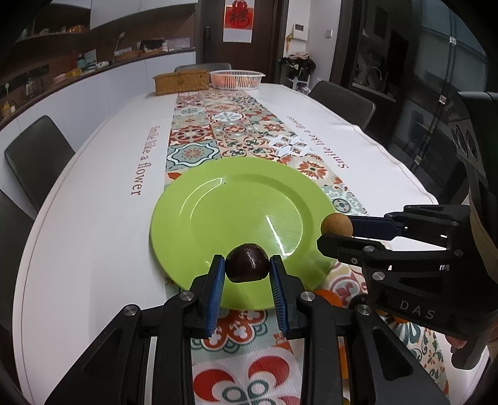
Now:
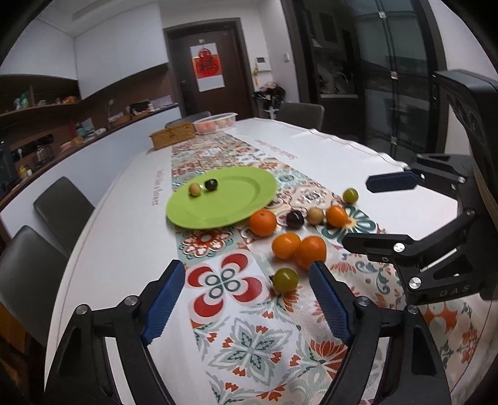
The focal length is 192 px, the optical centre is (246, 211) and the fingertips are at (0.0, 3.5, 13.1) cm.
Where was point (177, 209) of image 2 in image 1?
[166, 229]
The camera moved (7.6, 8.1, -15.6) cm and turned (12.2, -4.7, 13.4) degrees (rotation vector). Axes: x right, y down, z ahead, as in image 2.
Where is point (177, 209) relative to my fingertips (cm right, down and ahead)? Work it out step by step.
In image 1: (166, 229)
Lens distortion: small
Corrected for the turn = (166, 229) rotated by (-12.2, 4.7, -13.4) degrees = (191, 287)
Disparity in y = 287 − 209 = 78 px
Pixels from centre = 287 − 211 = 76 px
Depth = (focal length × move down − pixels from centre × move ahead) ÷ disparity = (192 × 8.1 − 76 × (-15.6)) ÷ 78 = (1555.2 − (-1185.6)) ÷ 78 = 2740.8 ÷ 78 = 35.1 cm
Right of the camera ≈ -13.3 cm
Down from the camera ≈ -0.5 cm
Offset = (right, down, depth) − fingertips = (-13.3, -0.5, 35.1) − (0.0, 3.5, 13.1) = (-13.3, -4.0, 22.0) cm
Between the fingers? no
